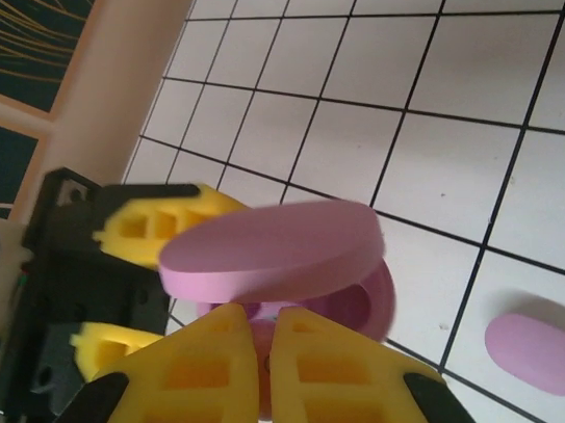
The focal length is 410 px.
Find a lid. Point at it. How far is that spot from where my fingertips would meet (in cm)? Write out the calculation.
Where the fingertips would meet: at (263, 329), depth ≈ 9.3 cm
Lid: at (298, 250), depth ≈ 9.4 cm
Forward = object depth - fingertip depth = 9.4 - 9.3 = 0.1 cm
Right of the fingertips ≈ 0.8 cm
Down from the fingertips ≈ -1.8 cm
Straight-line distance = sqrt(forward^2 + right^2 + down^2) = sqrt(0.1^2 + 0.8^2 + (-1.8)^2) = 2.0 cm
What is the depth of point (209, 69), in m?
0.589
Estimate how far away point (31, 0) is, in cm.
57.5
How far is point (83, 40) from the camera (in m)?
0.634
